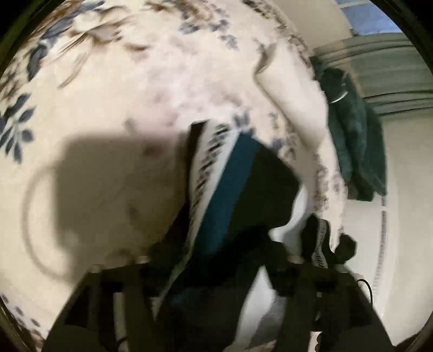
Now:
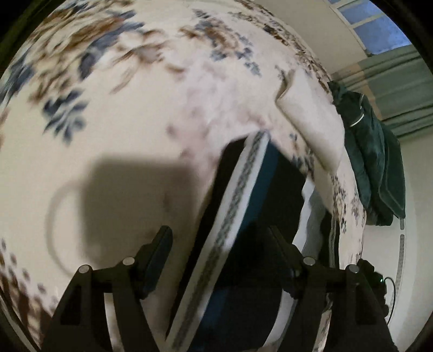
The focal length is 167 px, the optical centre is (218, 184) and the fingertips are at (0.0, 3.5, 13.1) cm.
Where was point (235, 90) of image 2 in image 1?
[208, 66]
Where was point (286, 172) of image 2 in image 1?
[264, 162]
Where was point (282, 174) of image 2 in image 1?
[259, 166]
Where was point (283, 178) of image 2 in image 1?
[261, 171]
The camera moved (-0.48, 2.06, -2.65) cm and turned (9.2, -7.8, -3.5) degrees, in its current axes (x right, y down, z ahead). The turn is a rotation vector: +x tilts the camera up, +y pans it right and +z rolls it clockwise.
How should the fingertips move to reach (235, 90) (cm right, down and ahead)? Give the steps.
In image 1: (208, 66)
Lens distortion: too large to triangulate
Depth ≈ 22.4 cm
Right of the camera ≈ 2.6 cm
Down from the camera ≈ -14.3 cm
From the fingertips = (right, down, depth) - fingertips = (2.6, -14.3, 22.4) - (0.0, 3.5, 13.1) = (2.6, -17.8, 9.3) cm
Between the fingers? no
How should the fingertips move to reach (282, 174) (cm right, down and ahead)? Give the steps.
In image 1: (259, 166)
Lens distortion: small
With the camera's turn undone = (259, 166) rotated by (-9.2, 7.8, 3.5) degrees = (284, 196)
Shift in y = 196 - 174 = 22 px
Pixels from centre = 196 - 184 = 12 px
Depth = (focal length · move down - pixels from centre · move ahead) / shift = (167 · 2.06 - 12 · (-2.65)) / 22 = (344.02 - (-31.8)) / 22 = 375.82 / 22 = 17.1 cm
Right of the camera ≈ 6.9 cm
Down from the camera ≈ -1.1 cm
From the fingertips = (right, down, depth) - fingertips = (6.9, -1.1, 17.1) - (0.0, 3.5, 13.1) = (6.9, -4.6, 4.0) cm
Between the fingers? no
